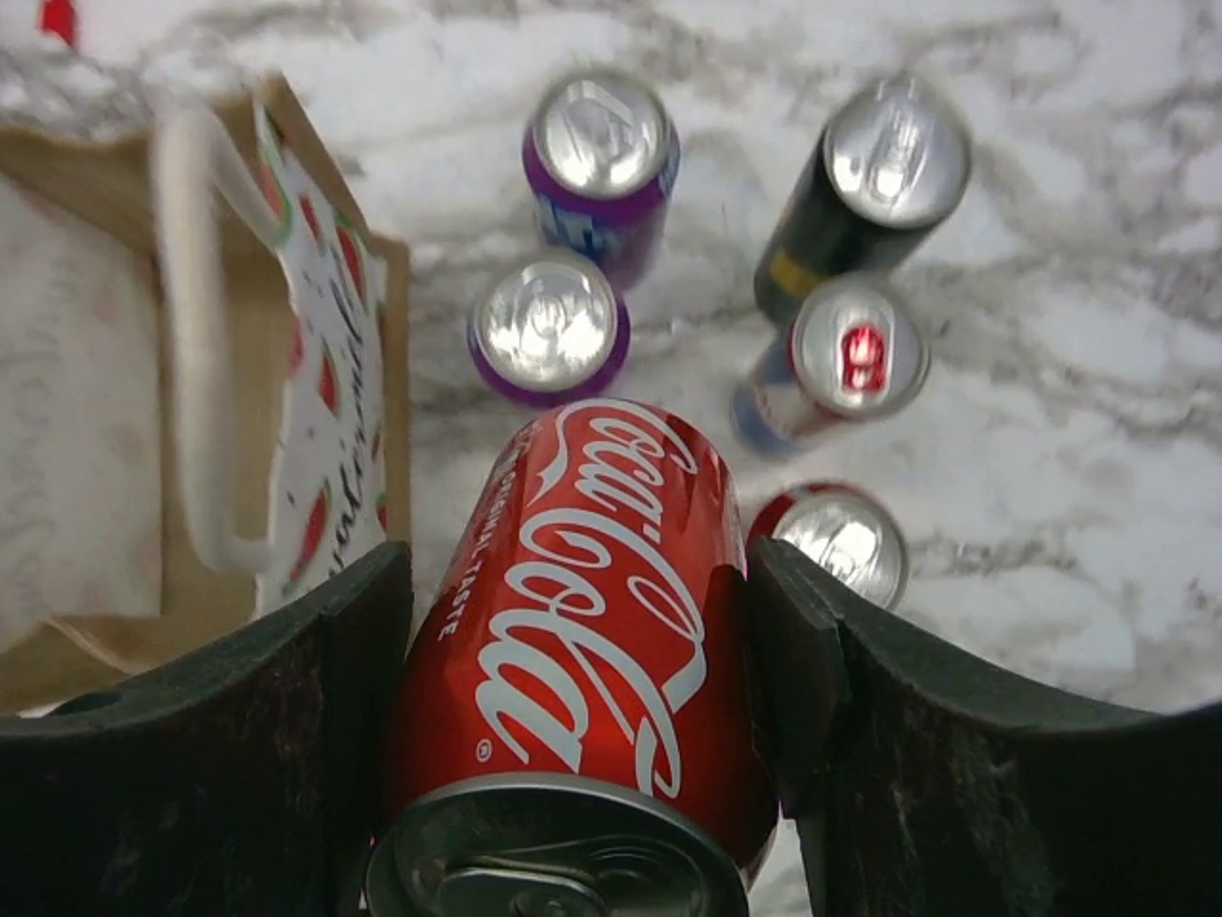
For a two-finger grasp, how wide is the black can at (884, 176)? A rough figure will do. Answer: 5 cm
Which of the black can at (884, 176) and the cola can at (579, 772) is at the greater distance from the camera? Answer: the black can
